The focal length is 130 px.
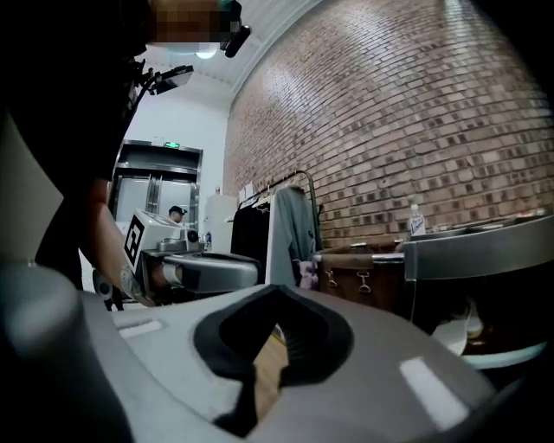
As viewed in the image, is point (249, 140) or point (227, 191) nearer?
point (249, 140)

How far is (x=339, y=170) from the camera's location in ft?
2.576

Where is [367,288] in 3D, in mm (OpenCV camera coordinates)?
(234, 177, 278)

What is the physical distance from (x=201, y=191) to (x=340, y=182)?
2.841m

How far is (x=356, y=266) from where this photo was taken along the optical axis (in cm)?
29.5

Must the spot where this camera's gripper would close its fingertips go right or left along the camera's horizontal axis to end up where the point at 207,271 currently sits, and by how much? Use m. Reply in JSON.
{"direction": "left", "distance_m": 0.062}

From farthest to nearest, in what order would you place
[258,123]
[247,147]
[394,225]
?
1. [247,147]
2. [258,123]
3. [394,225]

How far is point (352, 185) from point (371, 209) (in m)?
0.189

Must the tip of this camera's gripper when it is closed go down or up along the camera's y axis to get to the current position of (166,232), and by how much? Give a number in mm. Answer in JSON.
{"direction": "up", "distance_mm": 37}

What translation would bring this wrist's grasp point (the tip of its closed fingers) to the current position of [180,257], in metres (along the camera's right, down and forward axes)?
(-0.101, -0.012, 0.017)

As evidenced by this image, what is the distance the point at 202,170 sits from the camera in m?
2.675

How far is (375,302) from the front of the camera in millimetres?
260

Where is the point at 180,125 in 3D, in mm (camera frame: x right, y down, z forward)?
(-2449, -2415, 2394)

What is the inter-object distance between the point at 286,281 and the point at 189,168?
329.5 centimetres

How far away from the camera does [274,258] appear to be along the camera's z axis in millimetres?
556

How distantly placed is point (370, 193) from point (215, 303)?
82.6cm

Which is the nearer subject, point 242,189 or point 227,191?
point 242,189

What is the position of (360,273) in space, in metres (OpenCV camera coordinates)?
(0.212, 0.137, 0.288)

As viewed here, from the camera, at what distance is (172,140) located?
2290 mm

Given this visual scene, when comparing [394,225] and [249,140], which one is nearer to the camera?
[394,225]

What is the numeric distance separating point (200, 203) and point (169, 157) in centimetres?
139.3

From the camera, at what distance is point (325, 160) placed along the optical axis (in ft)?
2.848

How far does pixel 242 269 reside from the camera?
4.69 inches

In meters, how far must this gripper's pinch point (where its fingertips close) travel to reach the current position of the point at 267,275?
0.515

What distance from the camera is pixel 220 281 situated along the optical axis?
114mm

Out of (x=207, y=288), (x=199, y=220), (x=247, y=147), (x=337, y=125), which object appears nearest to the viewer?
(x=207, y=288)

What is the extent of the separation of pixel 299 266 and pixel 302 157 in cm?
87.9
